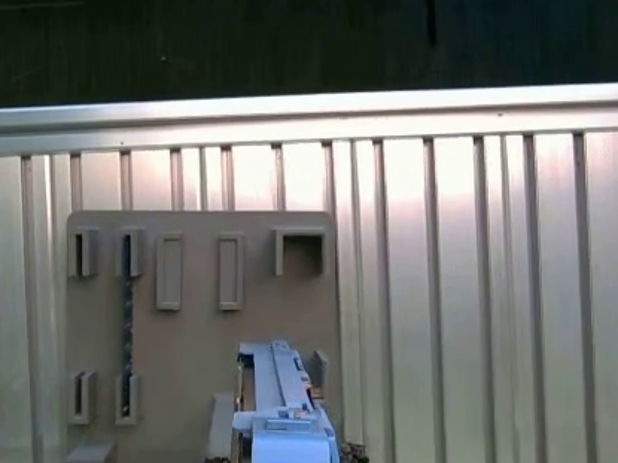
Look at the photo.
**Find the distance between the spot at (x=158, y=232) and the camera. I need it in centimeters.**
Approximately 44.2 cm.

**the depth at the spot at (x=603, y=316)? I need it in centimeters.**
Approximately 48.9 cm.

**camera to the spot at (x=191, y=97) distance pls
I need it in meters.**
Approximately 1.264 m.

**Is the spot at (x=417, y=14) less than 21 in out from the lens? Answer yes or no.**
No.

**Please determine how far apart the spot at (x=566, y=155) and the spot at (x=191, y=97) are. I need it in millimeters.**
Approximately 930 mm.

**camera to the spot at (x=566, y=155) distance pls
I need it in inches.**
Approximately 19.2 in.

